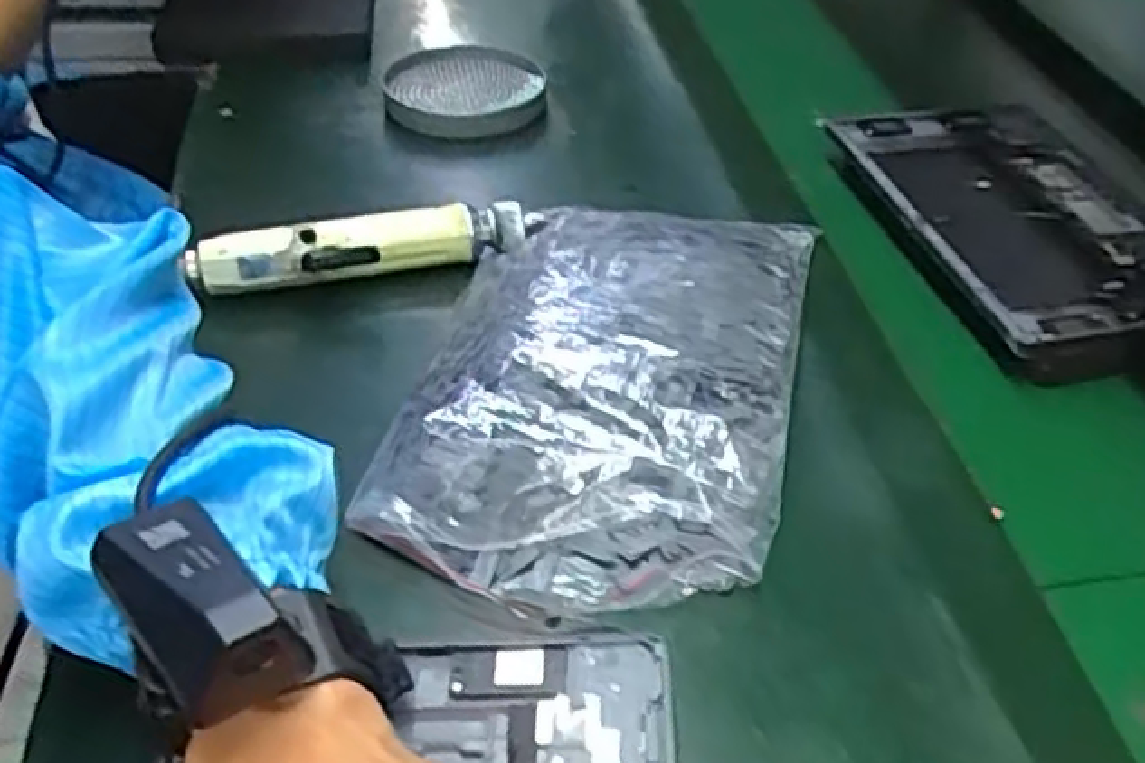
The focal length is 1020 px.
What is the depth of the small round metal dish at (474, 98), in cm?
71.9
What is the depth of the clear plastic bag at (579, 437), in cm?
50.4
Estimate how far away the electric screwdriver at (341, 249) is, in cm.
54.7
